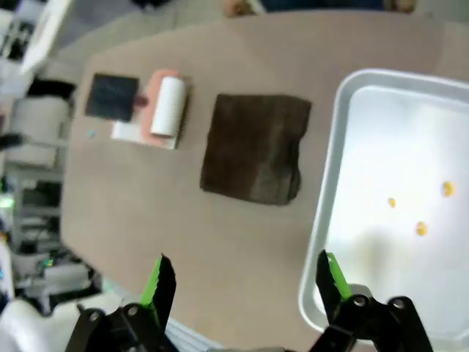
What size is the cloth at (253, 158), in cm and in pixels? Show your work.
True span ≈ 16.4 cm
Edges: (247, 201), (262, 95)
Span in the image = √((262 - 247)² + (201 - 95)²) = 107 px
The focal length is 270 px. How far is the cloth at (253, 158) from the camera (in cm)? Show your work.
Distance = focal length × true span / span in the image = 270 × 16.4 / 107 = 41.4 cm
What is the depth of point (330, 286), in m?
0.107
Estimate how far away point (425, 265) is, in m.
0.271
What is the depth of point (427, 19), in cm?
27.7
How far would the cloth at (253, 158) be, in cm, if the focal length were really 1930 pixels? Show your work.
Distance = focal length × true span / span in the image = 1930 × 16.4 / 107 = 295.8 cm
